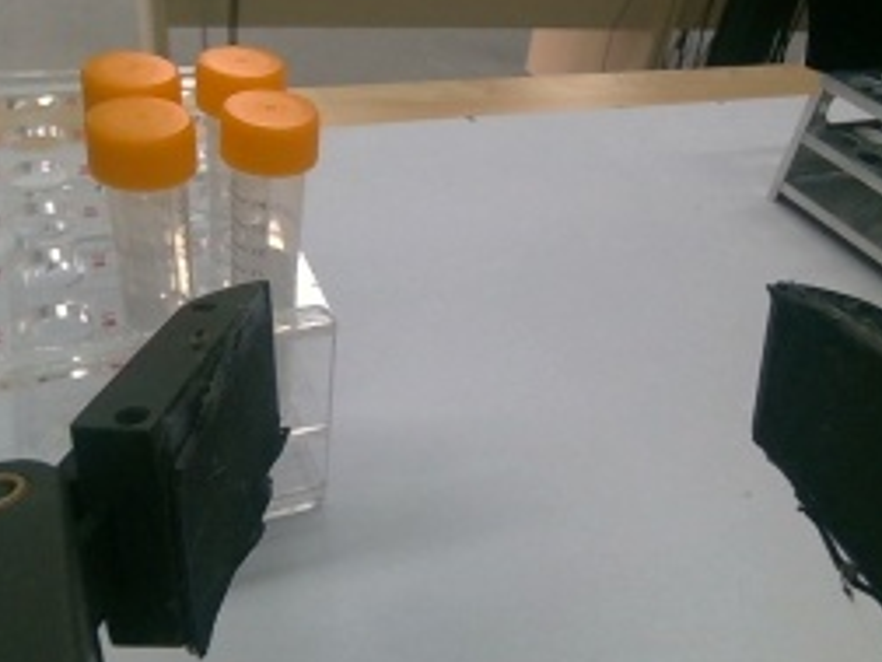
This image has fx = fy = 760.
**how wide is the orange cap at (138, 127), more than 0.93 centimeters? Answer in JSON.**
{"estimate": true}

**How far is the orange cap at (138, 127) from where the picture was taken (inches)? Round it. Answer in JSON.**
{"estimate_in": 6}

